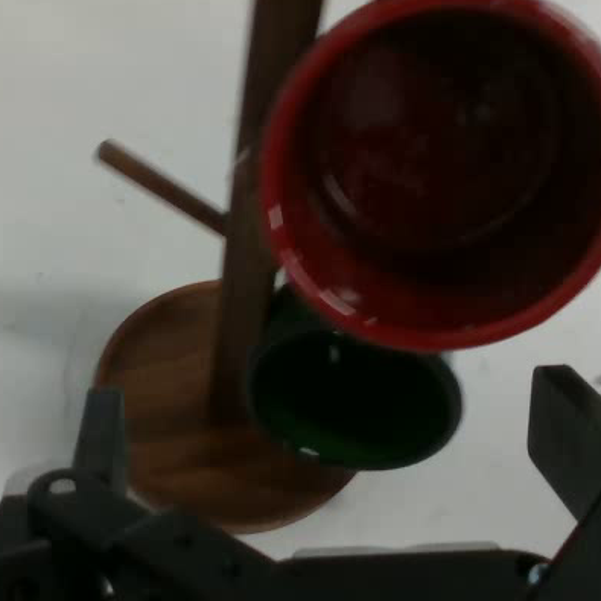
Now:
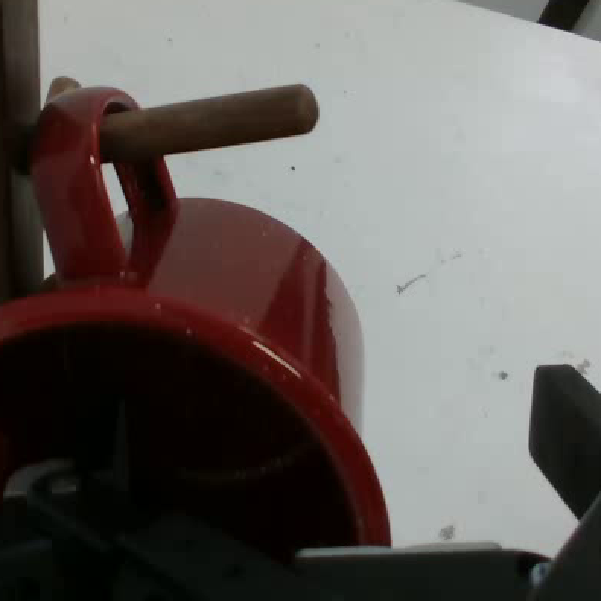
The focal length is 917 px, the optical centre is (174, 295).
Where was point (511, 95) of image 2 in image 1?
out of view
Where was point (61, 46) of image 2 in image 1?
[204, 26]
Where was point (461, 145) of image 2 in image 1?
hidden
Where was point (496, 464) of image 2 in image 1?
out of view
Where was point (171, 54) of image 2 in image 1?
hidden
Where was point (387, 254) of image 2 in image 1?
hidden
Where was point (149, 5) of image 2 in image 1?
out of view
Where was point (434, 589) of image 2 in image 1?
on the gripper
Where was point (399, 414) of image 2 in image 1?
hidden
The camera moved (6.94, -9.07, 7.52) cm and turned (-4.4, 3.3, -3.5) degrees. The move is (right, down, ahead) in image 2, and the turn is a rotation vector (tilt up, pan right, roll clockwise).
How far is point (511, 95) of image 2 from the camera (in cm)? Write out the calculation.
Same point in image 1: out of view, so can't triangulate
Depth by eye ≈ 60.9 cm
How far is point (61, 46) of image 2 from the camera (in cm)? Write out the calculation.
Same point in image 1: (204, 26)
Lens distortion: small
With the camera's turn undone = (204, 26) rotated by (4.4, -3.3, 3.5) degrees = (170, -51)
Parallax in x = 170 - 61 = 109 px
Pixels from centre = 170 - 174 = -4 px
Depth = (focal length * move right - pixels from centre * move ahead) / parallax = (917 * 6.94 - (-4) * 7.52) / 109 = (6363.98 - (-30.08)) / 109 = 6394.06 / 109 = 58.7 cm
